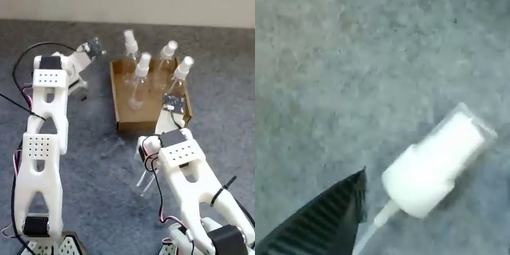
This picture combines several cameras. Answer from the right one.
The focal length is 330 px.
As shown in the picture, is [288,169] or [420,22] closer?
[420,22]

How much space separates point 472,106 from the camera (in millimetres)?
126

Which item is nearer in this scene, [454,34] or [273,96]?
[454,34]

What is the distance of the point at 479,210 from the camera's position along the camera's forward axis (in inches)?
5.12

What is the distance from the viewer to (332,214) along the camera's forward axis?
0.105m

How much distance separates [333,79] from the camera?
0.486 ft

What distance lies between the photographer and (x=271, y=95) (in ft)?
0.535

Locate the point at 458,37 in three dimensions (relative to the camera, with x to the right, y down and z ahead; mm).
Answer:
(28, -34, 125)

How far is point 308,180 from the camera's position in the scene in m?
0.161

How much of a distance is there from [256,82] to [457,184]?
0.109 m

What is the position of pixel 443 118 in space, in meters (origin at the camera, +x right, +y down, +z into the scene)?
(0.024, -0.004, 0.131)

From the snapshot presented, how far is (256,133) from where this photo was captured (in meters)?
0.170

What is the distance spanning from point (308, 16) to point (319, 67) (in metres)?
0.023

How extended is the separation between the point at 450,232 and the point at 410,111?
52 mm

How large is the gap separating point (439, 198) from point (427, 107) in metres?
0.036

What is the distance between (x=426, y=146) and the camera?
118 millimetres

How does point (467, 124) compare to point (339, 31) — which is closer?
point (467, 124)

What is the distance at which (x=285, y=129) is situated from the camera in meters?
0.163

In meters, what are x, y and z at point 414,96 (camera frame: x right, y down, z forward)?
(0.013, -0.013, 0.134)

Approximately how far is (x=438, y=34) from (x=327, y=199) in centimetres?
7.4

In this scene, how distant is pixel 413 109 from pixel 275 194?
0.088m
